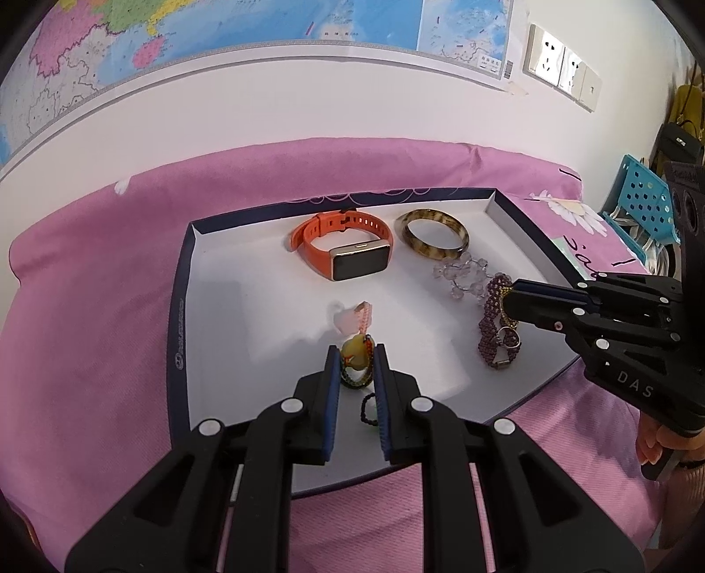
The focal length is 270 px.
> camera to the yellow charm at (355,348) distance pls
0.124 m
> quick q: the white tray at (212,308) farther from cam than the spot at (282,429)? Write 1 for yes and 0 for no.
1
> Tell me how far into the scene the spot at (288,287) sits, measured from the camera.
0.179 m
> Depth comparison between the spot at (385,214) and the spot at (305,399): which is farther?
the spot at (385,214)
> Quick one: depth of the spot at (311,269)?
0.191 m
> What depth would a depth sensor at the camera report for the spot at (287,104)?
0.226 m
